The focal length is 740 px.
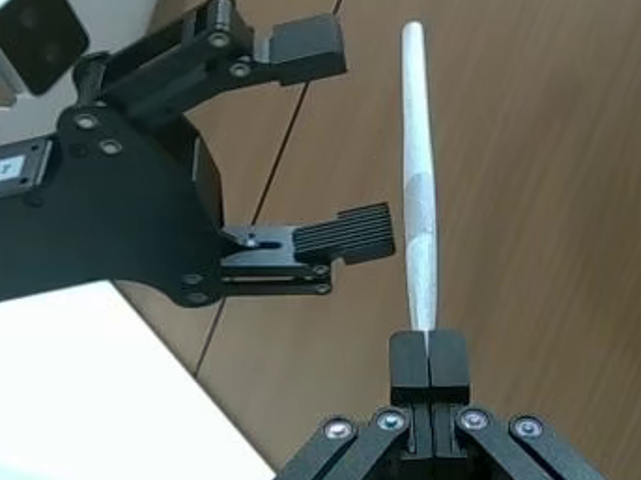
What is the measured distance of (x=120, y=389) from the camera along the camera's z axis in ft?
2.186

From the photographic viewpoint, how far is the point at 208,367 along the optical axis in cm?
74.3

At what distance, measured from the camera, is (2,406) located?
1.889 feet

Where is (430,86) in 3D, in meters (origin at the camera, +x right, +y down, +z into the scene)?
(0.085, -0.118, 0.559)

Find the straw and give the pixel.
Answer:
(415, 172)

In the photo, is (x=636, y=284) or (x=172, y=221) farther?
(x=636, y=284)

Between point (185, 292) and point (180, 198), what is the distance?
0.043m

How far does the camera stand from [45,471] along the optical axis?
0.520 meters

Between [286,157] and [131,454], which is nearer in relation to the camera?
[131,454]

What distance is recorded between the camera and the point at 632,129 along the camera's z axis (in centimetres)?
42.9

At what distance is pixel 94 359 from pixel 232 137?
9.92 inches

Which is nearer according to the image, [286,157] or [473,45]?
[473,45]

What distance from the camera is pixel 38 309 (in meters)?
0.766

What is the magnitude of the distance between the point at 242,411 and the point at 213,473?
0.103 m

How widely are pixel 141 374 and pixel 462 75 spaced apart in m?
0.407

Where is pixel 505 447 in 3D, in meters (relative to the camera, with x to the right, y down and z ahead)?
(0.036, 0.040, 0.143)

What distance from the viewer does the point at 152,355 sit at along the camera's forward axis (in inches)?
29.85

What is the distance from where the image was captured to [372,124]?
60.5 centimetres
